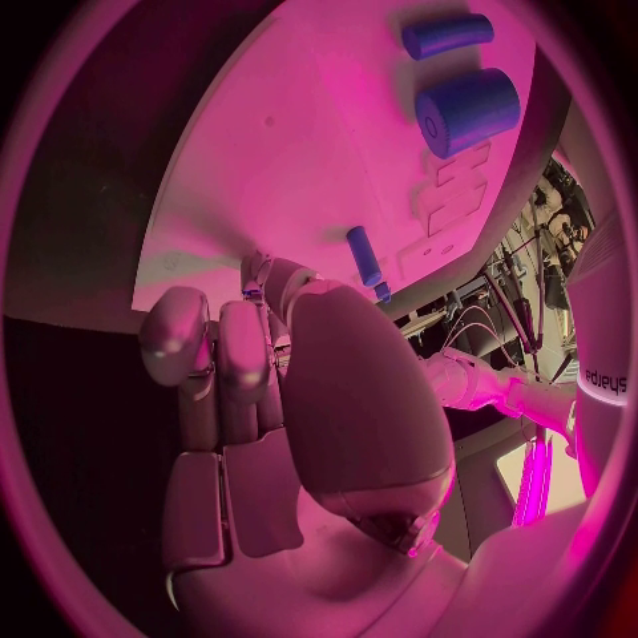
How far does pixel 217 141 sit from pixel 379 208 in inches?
5.01

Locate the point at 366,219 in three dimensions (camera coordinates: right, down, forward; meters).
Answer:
(0.047, -0.070, 0.147)

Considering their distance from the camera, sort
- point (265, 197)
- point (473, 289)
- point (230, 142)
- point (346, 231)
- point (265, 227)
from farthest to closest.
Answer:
point (473, 289), point (346, 231), point (265, 227), point (265, 197), point (230, 142)

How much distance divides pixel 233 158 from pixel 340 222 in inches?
3.70

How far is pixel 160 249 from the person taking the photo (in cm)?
9.3

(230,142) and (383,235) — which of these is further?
(383,235)

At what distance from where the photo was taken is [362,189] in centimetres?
11.6

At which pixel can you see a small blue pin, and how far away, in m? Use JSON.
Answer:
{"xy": [362, 257], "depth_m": 0.127}

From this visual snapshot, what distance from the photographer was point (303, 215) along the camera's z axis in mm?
123

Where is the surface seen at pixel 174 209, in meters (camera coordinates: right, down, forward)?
(-0.080, -0.050, 0.077)

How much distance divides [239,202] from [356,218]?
0.095m

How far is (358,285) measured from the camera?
0.250m

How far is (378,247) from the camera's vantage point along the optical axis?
190 millimetres

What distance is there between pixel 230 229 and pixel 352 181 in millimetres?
88

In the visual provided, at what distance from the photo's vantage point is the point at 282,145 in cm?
7.6

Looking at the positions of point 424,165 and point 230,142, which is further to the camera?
point 424,165

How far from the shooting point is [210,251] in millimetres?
116

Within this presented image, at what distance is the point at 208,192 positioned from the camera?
8.0cm
